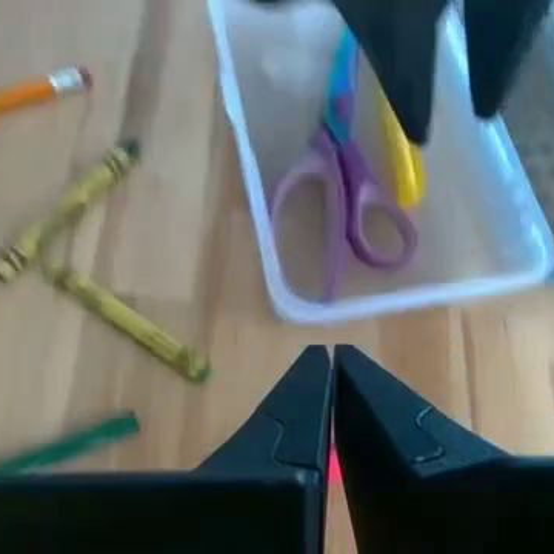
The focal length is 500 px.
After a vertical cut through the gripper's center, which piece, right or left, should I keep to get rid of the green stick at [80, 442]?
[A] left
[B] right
B
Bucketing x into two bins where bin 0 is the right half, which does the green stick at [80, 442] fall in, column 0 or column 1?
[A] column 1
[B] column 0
A
